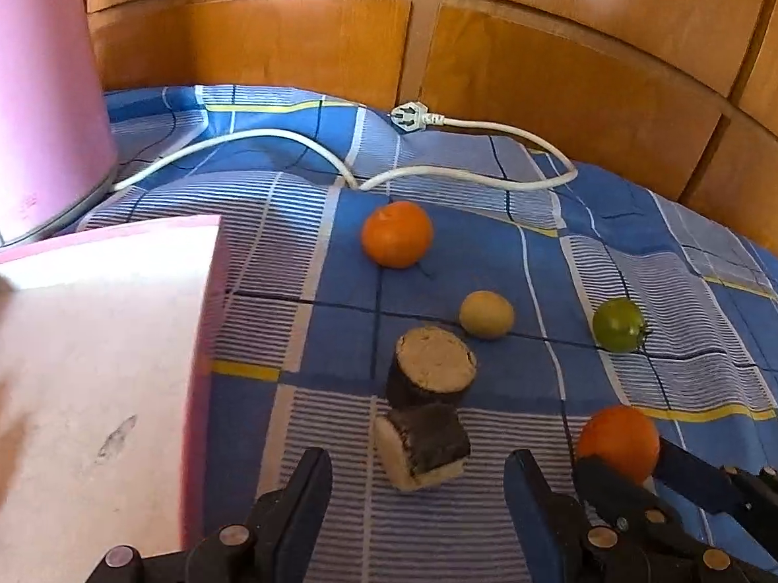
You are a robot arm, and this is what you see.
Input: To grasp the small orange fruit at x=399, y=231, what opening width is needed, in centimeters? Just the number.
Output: 4.1
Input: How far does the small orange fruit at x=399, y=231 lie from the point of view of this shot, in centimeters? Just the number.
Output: 21.7
